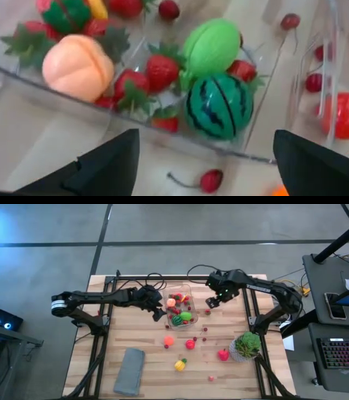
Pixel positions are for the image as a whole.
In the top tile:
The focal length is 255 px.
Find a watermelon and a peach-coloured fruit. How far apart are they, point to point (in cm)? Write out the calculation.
Watermelon: at (219, 105), depth ≈ 20.3 cm
Peach-coloured fruit: at (76, 67), depth ≈ 19.2 cm
Difference across the image ≈ 11.3 cm
Depth difference = 20.3 - 19.2 = 1.1 cm
Distance = sqrt(difference across the image^2 + depth difference^2) = sqrt(11.3^2 + 1.1^2) = 11.4 cm
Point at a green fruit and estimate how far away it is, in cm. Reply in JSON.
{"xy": [210, 47], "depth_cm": 23.8}
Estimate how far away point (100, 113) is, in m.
0.228
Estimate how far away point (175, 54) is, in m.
0.245
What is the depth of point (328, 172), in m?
0.073
